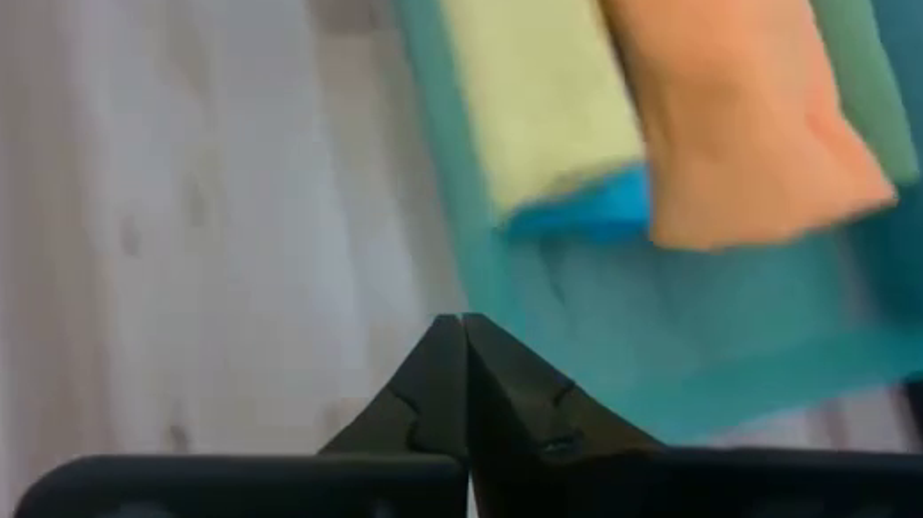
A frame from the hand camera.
pre-approach end effector alignment for the orange towel at <765, 172>:
4.8 inches to the right; 0.2 inches up.
L/R of the yellow towel at <558, 137> w.r.t. gripper:
Right.
end effector advance needed to reach the orange towel at <765, 172>:
4.2 inches.
Cam-frame gripper up/down to face the yellow towel at <558, 137>:
Up.
the yellow towel at <558, 137> offset from fingertips along pointing direction:
3.4 inches.
